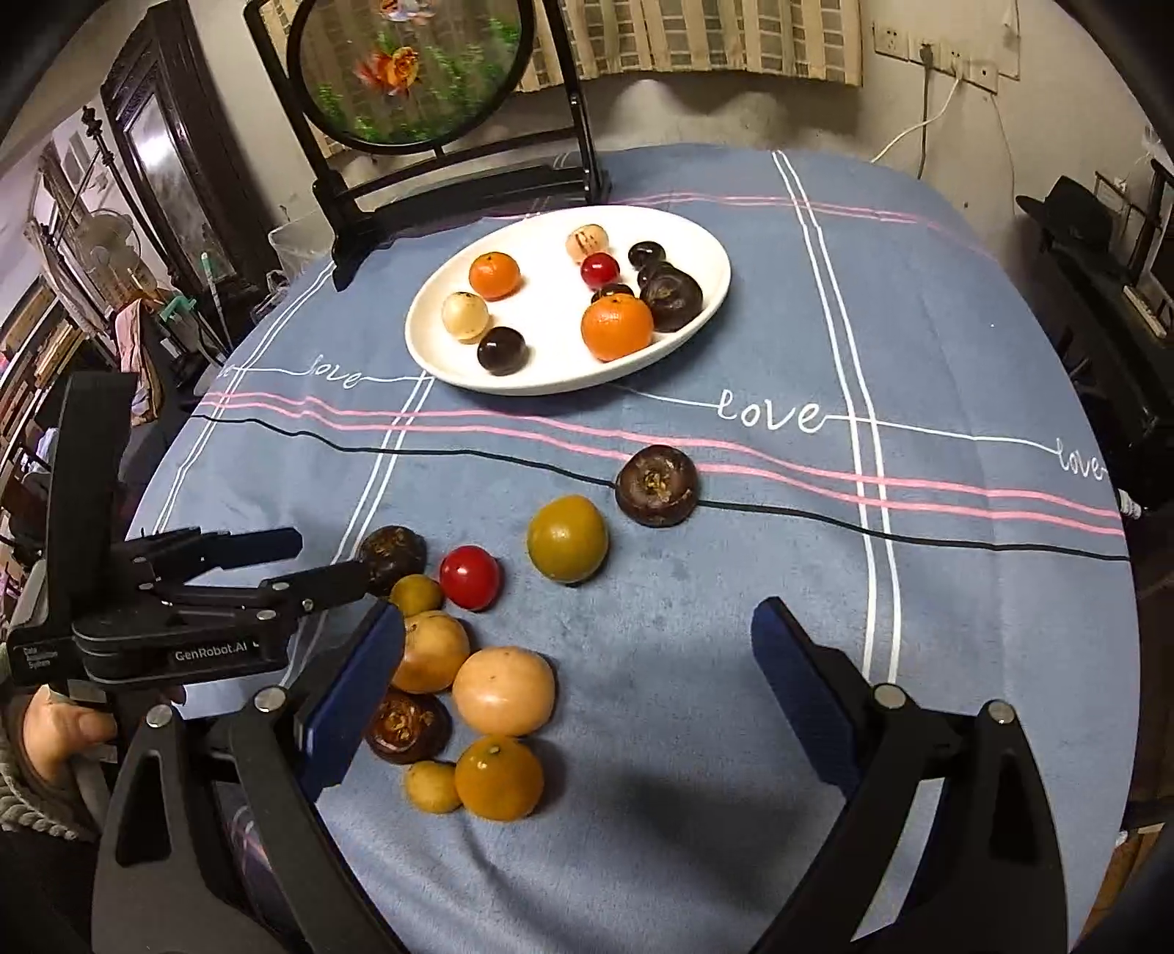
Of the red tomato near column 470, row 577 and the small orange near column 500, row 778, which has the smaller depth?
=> the small orange
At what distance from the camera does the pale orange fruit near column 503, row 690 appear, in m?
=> 0.171 metres
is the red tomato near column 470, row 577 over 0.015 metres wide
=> yes
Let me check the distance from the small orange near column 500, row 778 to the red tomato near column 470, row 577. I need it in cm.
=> 9.8 centimetres
